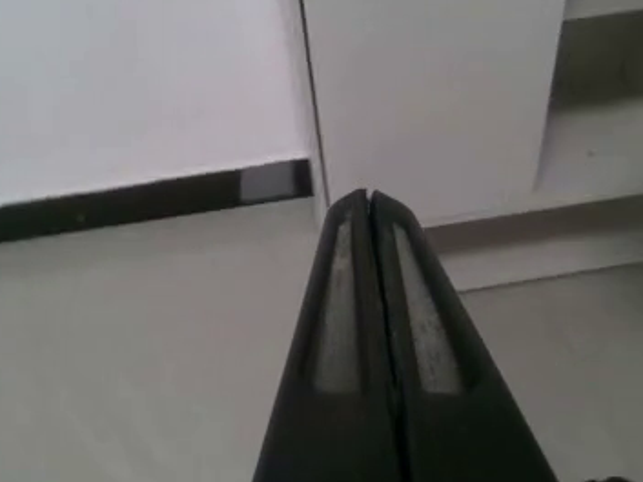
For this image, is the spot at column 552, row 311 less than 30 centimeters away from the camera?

No

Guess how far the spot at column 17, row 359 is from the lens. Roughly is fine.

The spot at column 17, row 359 sits about 0.65 meters away.

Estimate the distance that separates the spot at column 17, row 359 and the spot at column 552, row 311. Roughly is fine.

The distance is about 0.59 meters.

